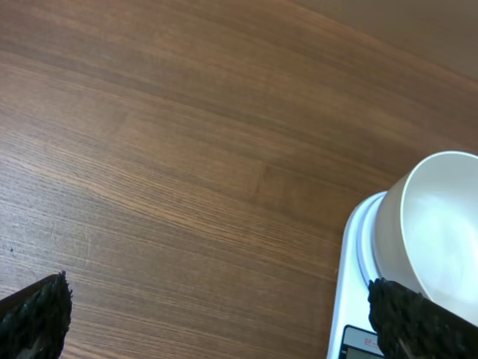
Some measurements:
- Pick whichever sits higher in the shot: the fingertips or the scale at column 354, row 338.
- The fingertips.
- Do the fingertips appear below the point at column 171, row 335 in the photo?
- No.
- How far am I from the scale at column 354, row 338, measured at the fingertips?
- About 25.8 centimeters.
